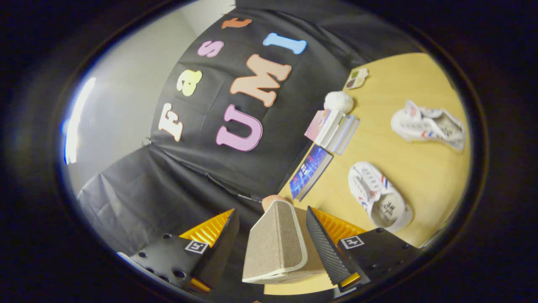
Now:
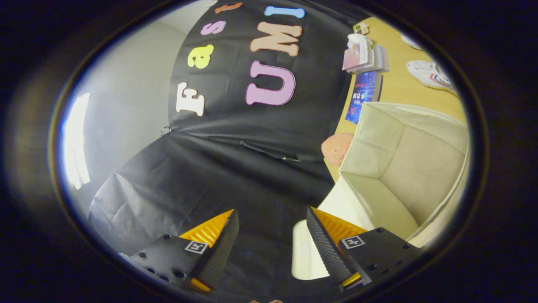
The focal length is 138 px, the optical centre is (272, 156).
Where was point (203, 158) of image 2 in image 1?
[172, 181]
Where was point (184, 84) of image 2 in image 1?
[169, 105]
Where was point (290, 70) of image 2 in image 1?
[260, 120]
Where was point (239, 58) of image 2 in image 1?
[219, 96]
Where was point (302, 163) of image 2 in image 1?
[253, 202]
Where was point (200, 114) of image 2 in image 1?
[177, 139]
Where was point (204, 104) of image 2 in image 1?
[182, 132]
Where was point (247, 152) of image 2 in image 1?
[208, 184]
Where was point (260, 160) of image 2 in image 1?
[217, 194]
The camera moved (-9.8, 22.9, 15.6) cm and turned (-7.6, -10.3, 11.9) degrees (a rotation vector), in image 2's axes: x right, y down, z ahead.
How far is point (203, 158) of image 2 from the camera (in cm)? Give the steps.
Same point in image 1: (172, 181)
Lens distortion: too large to triangulate
Depth by eye: about 88.1 cm
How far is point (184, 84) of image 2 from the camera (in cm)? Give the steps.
Same point in image 1: (169, 105)
Lens distortion: too large to triangulate
Depth by eye: about 79.0 cm
